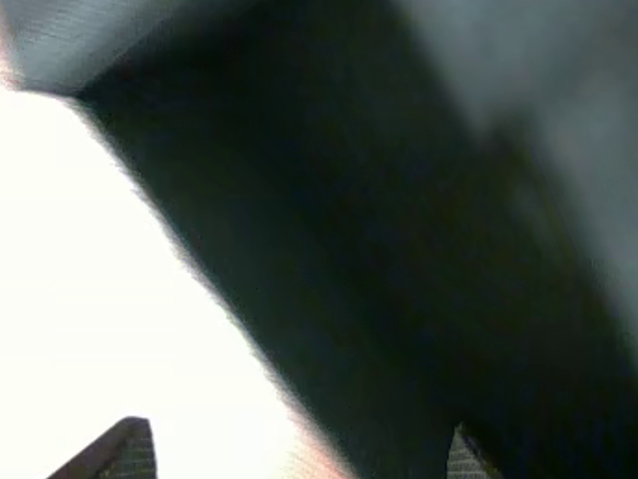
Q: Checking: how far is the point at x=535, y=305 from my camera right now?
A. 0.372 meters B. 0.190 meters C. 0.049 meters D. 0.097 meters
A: B.
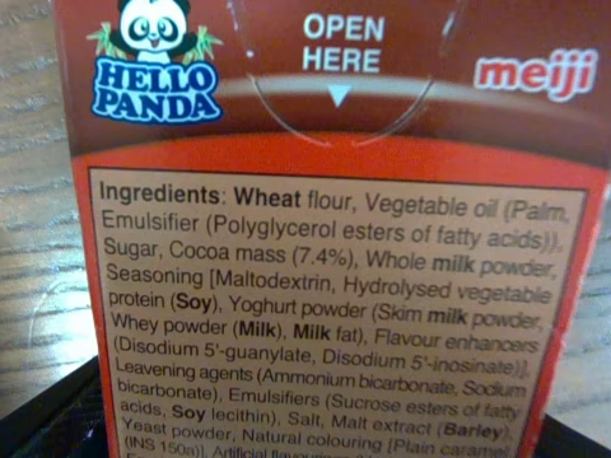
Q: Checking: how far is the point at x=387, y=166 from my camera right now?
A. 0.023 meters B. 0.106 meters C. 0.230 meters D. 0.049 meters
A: D.
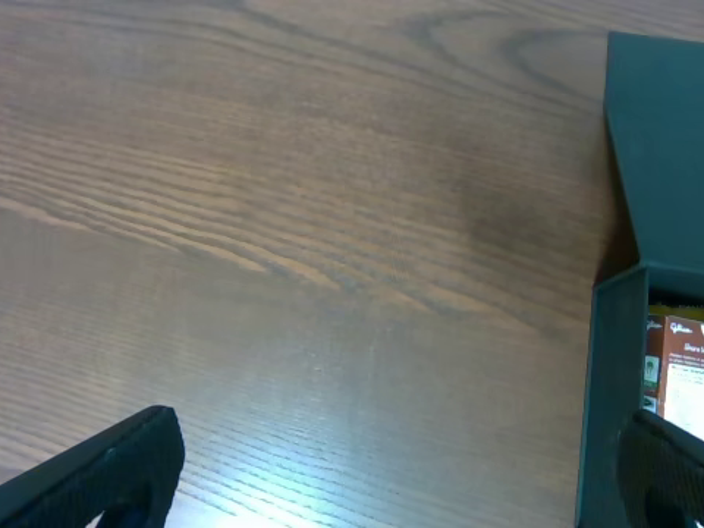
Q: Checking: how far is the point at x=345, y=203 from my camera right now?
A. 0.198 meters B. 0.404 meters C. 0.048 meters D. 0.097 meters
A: B.
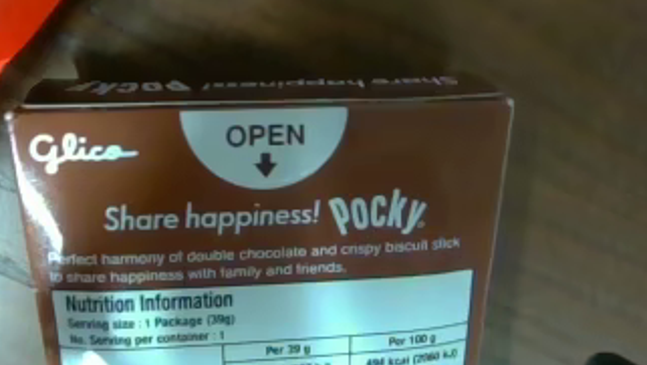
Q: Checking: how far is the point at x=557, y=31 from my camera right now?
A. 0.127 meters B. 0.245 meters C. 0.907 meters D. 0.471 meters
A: A.
